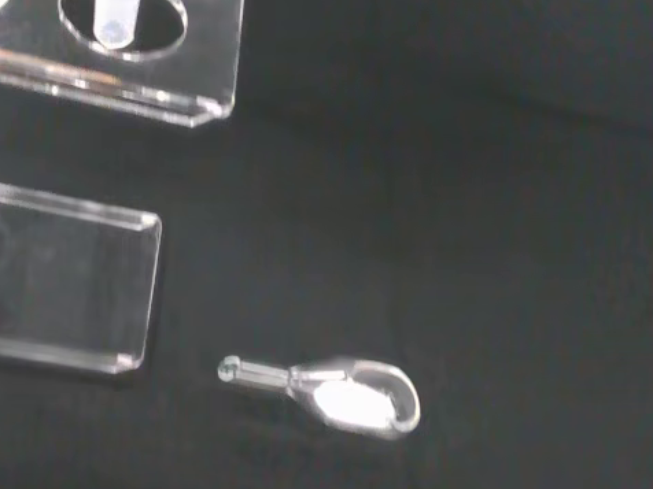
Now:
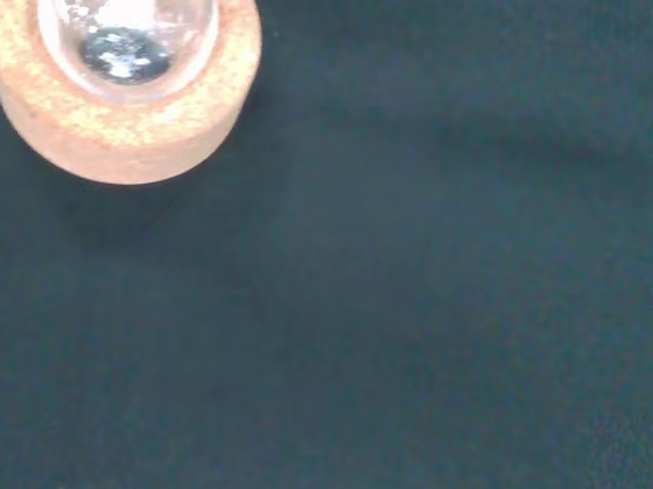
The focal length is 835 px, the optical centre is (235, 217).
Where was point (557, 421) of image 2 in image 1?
out of view
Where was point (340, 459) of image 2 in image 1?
out of view
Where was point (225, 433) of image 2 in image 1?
out of view
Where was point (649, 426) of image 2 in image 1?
out of view
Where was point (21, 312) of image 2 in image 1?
out of view
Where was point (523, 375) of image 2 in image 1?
out of view
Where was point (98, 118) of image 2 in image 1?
out of view
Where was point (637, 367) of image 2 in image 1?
out of view
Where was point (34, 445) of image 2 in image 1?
out of view
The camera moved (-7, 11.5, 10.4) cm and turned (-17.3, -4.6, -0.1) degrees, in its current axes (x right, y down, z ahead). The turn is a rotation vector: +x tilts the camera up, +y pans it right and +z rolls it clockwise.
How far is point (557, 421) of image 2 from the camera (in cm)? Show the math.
Same point in image 1: out of view, so can't triangulate
Estimated depth ≈ 25.9 cm
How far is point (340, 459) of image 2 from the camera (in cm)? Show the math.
Same point in image 1: out of view, so can't triangulate
Estimated depth ≈ 24.3 cm
